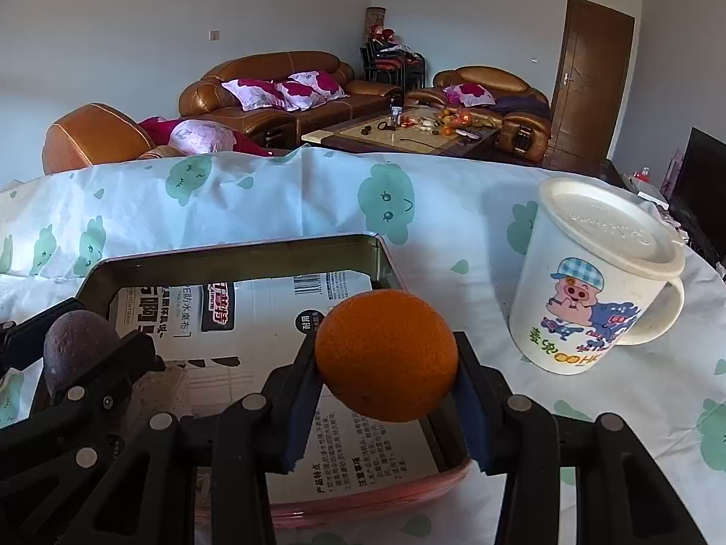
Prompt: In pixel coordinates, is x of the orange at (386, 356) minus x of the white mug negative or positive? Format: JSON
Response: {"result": "negative"}

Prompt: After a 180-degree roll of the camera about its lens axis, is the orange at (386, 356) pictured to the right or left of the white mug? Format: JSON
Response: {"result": "right"}

